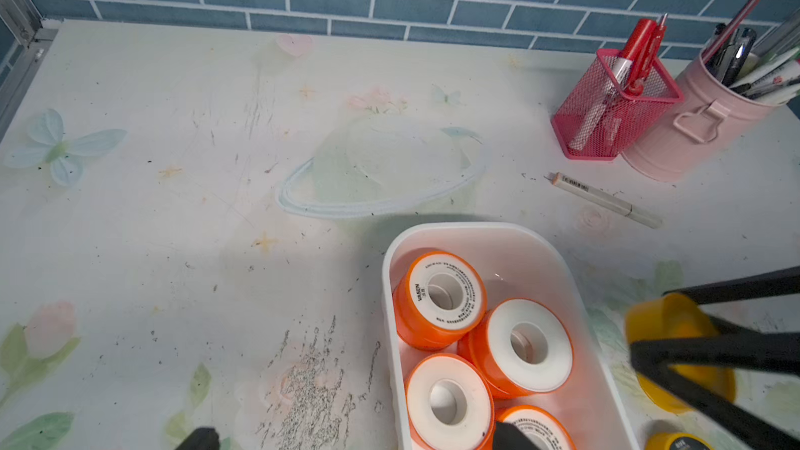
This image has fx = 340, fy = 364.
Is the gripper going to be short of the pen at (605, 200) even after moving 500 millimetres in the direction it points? no
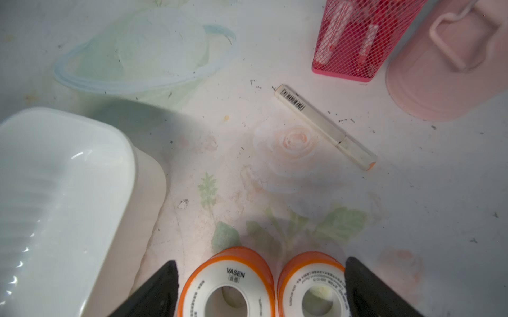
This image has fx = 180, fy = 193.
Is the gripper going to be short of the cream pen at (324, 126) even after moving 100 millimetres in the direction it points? yes
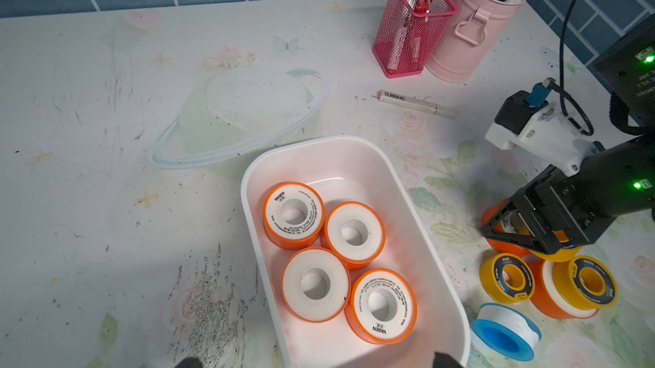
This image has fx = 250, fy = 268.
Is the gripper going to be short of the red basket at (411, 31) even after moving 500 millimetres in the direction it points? no
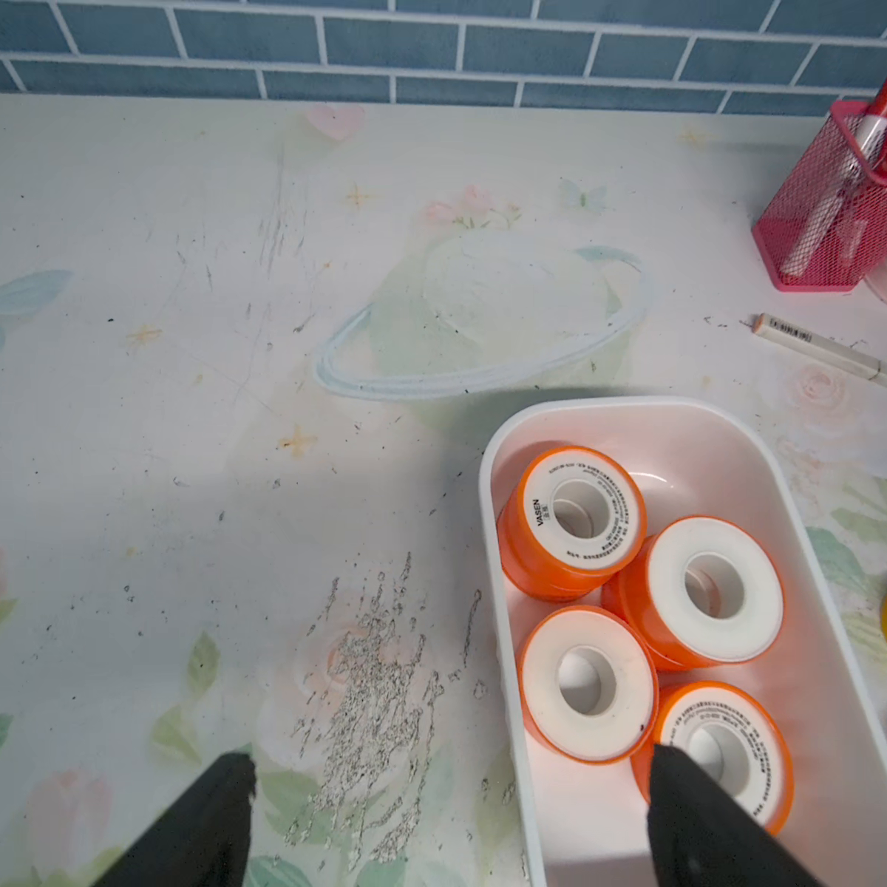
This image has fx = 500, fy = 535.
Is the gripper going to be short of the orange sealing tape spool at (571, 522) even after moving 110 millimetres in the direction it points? yes
